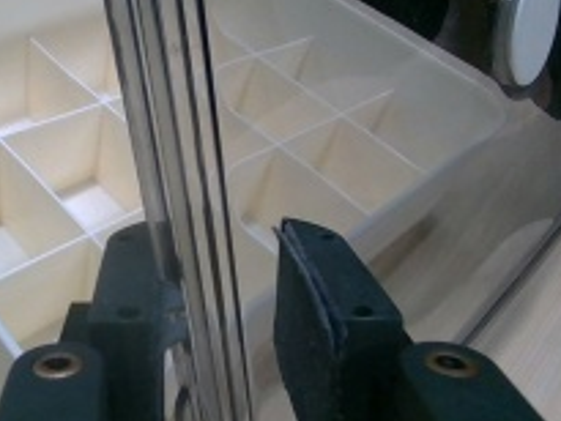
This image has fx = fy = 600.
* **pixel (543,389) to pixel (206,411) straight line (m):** 0.27
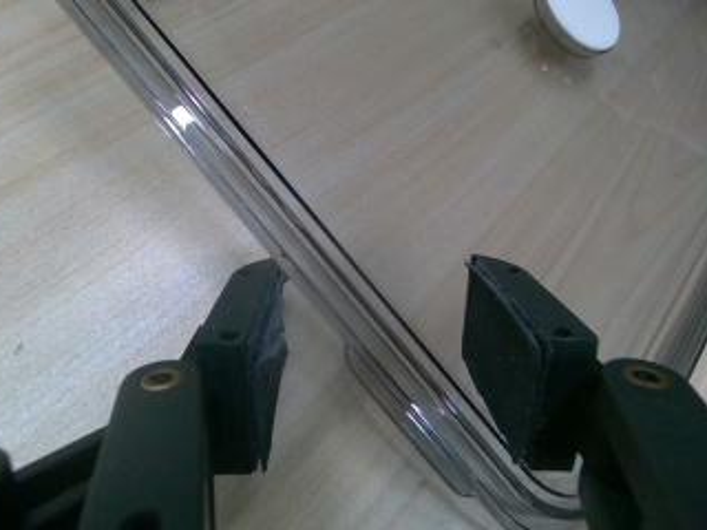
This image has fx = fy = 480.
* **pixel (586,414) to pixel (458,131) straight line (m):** 0.11
